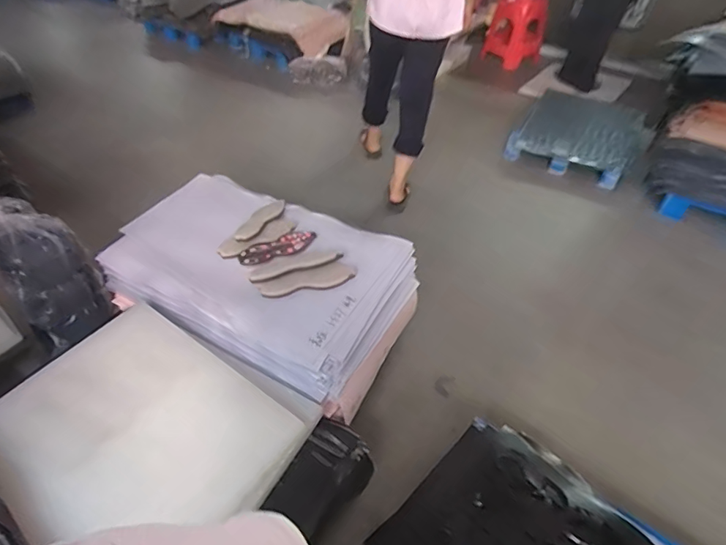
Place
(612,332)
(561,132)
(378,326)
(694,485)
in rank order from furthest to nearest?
(561,132)
(612,332)
(694,485)
(378,326)

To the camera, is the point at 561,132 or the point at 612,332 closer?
the point at 612,332

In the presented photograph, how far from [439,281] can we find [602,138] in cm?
115.6

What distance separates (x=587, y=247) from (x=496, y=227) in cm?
60.0

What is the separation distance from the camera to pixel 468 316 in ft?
7.67

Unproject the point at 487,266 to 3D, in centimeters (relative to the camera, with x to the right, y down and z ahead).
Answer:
(58.7, -3.0, 235.2)

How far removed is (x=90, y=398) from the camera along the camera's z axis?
1181 millimetres

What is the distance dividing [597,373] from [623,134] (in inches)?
49.93

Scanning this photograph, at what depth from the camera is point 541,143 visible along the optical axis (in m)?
2.71

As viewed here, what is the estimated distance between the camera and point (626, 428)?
200.3cm

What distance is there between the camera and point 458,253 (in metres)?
2.37

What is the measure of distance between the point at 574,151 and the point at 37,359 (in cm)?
264.4

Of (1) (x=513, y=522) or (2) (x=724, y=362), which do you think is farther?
(2) (x=724, y=362)

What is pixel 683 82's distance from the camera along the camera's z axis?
2142mm

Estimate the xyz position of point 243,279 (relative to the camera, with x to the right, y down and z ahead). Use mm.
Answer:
(-365, 21, 1423)

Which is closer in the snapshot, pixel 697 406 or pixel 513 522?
pixel 513 522

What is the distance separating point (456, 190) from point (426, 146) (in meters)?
0.26

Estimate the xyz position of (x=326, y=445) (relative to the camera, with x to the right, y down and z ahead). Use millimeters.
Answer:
(-100, 457, 1264)

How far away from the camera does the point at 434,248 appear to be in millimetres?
2383

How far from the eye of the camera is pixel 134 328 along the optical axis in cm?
132.9

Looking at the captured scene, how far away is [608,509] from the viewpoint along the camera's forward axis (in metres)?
1.24

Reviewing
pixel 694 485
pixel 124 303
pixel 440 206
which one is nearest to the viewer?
pixel 124 303

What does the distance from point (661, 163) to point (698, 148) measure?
16.4cm
